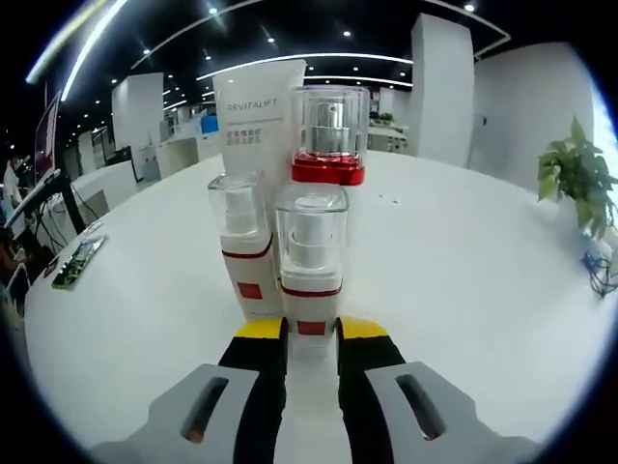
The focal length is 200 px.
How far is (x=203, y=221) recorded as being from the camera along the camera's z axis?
0.979ft

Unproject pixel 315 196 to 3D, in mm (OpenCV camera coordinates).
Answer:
(2, -13, 87)

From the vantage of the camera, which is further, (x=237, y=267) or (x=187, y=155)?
(x=187, y=155)

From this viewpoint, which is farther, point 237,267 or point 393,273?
point 393,273

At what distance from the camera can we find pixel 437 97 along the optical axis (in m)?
1.66

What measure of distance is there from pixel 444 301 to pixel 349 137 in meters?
0.18

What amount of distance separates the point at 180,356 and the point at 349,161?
0.605 ft

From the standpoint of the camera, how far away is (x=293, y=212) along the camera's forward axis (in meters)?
0.08

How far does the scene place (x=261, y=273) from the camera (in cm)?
11.2

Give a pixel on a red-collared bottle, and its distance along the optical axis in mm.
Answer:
(329,135), 92 mm

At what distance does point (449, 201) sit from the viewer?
37.5 cm

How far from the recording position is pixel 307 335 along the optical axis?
4.00 inches

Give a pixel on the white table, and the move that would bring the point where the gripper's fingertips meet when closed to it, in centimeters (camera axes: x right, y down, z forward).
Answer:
(463, 280), offset (16.7, 0.6, 5.5)

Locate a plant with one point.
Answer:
(576, 174)

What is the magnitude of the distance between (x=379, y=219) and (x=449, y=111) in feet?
8.18

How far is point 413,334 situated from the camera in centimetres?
13.8

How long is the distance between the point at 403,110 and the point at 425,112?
309.8cm

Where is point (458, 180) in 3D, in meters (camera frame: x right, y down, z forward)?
(0.485, -0.158, 0.531)

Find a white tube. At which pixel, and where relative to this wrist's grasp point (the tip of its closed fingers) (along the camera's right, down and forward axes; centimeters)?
(256, 111), offset (-4.2, -12.0, -3.0)

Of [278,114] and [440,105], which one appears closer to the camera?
[278,114]

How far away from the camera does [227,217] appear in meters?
0.10
